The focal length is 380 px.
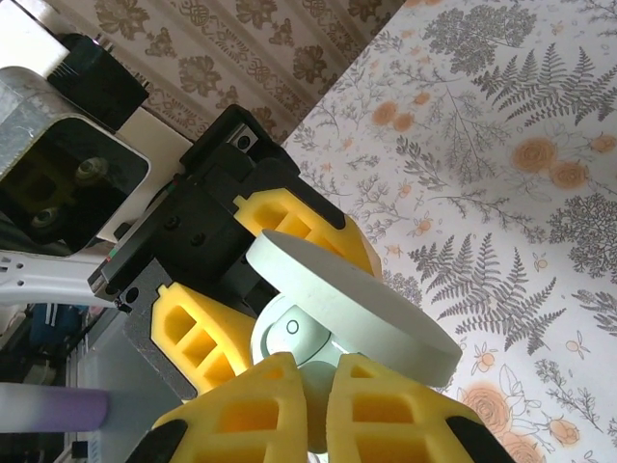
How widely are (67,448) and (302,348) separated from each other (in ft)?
2.685

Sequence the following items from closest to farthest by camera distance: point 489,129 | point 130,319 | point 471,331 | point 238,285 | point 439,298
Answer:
point 130,319
point 238,285
point 471,331
point 439,298
point 489,129

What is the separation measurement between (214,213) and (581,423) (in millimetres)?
317

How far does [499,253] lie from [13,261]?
1.605ft

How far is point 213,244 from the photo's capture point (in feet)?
0.521

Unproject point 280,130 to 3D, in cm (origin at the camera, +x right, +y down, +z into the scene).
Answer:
(-6.1, -19.6, 73.5)

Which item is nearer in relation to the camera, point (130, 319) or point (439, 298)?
point (130, 319)

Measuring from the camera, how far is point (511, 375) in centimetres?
32.3

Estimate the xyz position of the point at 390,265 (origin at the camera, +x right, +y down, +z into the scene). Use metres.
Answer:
(0.093, 0.040, 0.439)

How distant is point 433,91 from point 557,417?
1.282ft

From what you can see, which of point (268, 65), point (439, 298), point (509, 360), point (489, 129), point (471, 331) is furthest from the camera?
point (268, 65)

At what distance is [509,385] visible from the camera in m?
0.321

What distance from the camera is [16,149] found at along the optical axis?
0.086 metres

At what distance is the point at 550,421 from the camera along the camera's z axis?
0.295 meters

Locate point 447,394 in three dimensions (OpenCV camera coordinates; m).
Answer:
(0.127, 0.153, 0.349)

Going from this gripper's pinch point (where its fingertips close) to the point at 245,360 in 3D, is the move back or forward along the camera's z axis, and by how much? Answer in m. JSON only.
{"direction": "forward", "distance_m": 0.027}

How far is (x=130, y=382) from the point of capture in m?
0.674

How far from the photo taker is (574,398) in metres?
0.292

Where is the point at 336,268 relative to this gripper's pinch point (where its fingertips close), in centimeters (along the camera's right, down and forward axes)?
(0.5, -2.7, -0.3)

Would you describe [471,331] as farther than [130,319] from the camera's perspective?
Yes

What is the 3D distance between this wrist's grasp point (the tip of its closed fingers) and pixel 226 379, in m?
0.044

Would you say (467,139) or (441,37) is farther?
(441,37)

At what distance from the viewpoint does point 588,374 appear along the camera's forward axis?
0.956 feet

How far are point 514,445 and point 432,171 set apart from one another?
28.8 centimetres

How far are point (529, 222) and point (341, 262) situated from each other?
0.332 metres

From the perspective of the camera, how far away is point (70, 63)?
0.327 feet

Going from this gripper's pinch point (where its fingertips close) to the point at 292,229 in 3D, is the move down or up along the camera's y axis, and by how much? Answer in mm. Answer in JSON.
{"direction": "up", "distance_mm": 36}
